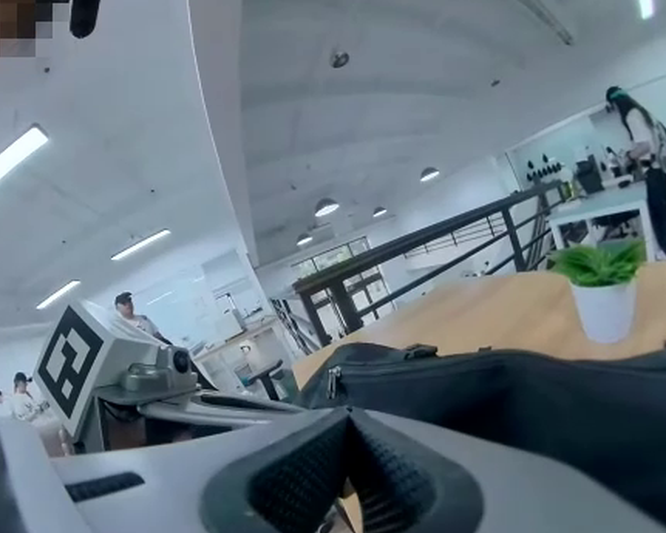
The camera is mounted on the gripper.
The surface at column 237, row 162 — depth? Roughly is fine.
About 183 centimetres.
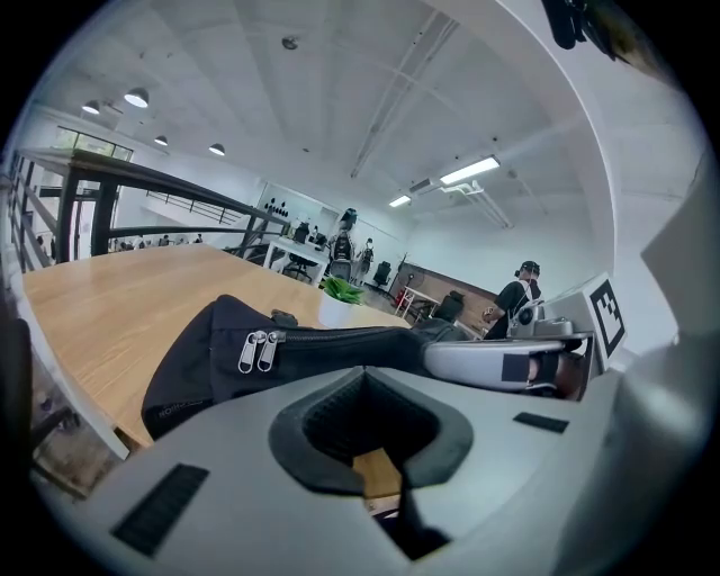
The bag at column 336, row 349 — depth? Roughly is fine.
About 15 centimetres.
